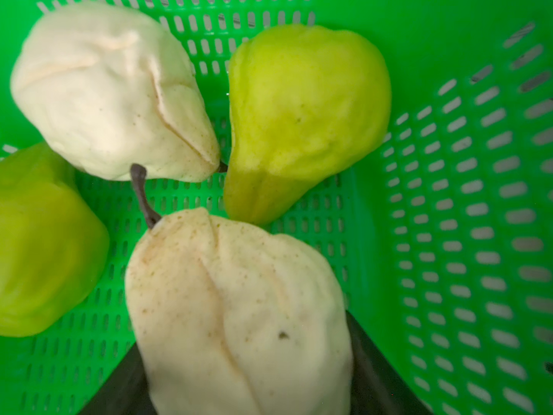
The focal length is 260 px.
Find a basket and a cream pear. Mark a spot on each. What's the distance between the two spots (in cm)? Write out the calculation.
Basket: pixel (478, 195), depth ~ 8.3 cm
Cream pear: pixel (231, 294), depth ~ 6.5 cm
Gap in the image plane ~ 8.2 cm
Depth gap = 8.3 - 6.5 = 1.8 cm
Straight-line distance = sqrt(gap in the image plane**2 + depth gap**2) = sqrt(8.2**2 + 1.8**2) = 8.4 cm
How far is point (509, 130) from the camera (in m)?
0.07
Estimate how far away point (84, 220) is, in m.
0.11
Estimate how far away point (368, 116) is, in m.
0.09
